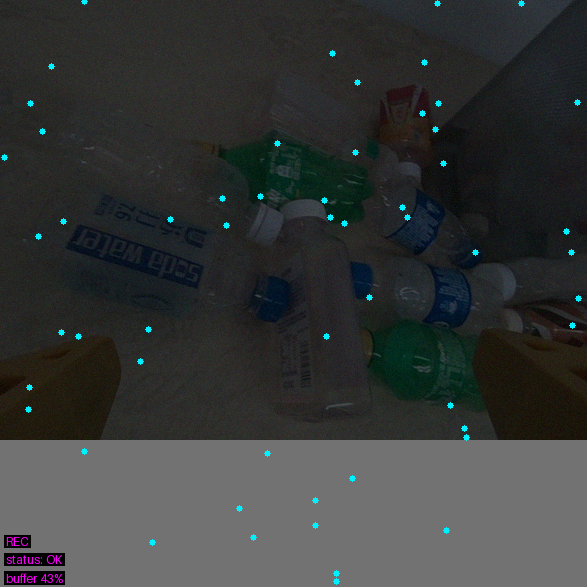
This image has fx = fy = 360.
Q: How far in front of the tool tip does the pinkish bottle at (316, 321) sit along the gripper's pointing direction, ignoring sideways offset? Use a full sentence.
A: The remaining forward travel before the fingers are even with the pinkish bottle at (316, 321) is 4 in.
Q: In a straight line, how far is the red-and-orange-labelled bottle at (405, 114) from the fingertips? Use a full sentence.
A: From the fingertips, the distance to the red-and-orange-labelled bottle at (405, 114) comes to 15 in.
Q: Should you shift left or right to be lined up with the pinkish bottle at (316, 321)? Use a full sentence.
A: Aligning the TCP with the pinkish bottle at (316, 321) requires a shift to the right.
